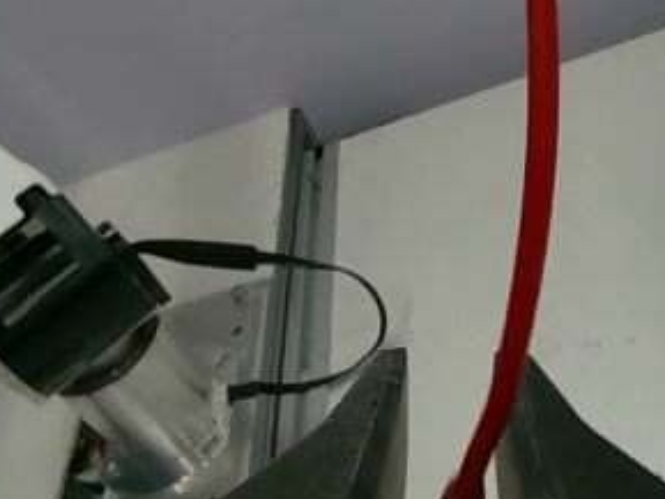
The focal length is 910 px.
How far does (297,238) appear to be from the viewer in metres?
0.629

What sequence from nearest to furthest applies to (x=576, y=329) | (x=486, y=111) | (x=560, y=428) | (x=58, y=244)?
1. (x=560, y=428)
2. (x=58, y=244)
3. (x=576, y=329)
4. (x=486, y=111)

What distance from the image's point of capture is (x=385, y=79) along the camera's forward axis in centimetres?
70.5

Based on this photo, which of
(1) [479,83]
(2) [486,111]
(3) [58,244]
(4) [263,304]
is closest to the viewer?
(3) [58,244]

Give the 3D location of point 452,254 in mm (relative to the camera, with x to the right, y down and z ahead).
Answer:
(74, 3, 548)

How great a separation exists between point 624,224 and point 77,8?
1.399 feet

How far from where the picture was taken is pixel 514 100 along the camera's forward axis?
630 millimetres

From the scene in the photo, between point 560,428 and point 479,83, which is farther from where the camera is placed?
point 479,83

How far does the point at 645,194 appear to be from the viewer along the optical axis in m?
0.509

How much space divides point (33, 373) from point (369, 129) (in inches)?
15.19

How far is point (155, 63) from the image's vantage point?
71.1 cm

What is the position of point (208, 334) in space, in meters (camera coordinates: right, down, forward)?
(-0.074, 0.052, 0.576)

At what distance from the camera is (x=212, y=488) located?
0.486m

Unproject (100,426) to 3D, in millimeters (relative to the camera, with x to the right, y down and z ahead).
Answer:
(-117, 90, 485)

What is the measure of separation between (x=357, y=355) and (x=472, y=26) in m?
0.285

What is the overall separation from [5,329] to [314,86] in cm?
36.1

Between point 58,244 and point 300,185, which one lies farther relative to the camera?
point 300,185

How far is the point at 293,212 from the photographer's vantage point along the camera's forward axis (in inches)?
25.55

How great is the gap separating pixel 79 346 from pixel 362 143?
307 mm

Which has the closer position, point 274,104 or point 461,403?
point 461,403

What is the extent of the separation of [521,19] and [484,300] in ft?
0.846

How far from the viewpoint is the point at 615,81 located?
59.4 cm

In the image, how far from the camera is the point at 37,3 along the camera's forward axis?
2.243ft
